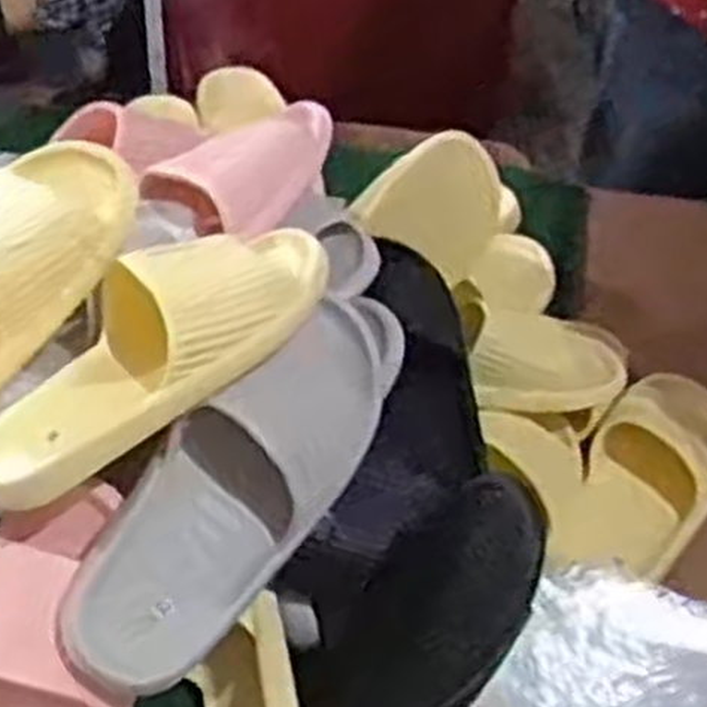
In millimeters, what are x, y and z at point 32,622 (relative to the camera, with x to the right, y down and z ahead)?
(-186, 155, 657)

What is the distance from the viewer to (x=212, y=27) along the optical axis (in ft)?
4.618

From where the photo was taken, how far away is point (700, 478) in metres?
0.917

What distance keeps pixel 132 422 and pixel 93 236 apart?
11.3 cm

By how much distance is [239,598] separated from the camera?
688 millimetres

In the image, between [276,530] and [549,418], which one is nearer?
[276,530]

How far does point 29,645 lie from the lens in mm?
651

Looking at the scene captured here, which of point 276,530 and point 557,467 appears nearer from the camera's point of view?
point 276,530

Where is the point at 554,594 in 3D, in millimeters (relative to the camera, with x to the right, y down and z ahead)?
(137, 165, 803)

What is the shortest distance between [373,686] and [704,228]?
60.8cm

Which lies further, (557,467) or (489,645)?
(557,467)

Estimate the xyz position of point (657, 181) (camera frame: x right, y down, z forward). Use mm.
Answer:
(325, -181, 1328)

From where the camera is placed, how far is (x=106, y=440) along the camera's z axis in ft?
2.073

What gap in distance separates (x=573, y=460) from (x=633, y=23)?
54.1 cm

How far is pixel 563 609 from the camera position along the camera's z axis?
801 millimetres

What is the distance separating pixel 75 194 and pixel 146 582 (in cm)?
22.4

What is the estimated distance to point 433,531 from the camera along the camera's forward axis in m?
0.710

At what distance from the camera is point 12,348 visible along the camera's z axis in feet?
2.187

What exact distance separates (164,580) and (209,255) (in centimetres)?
18.7

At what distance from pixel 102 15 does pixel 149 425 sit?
2.348 feet

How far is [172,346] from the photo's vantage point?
2.095 ft
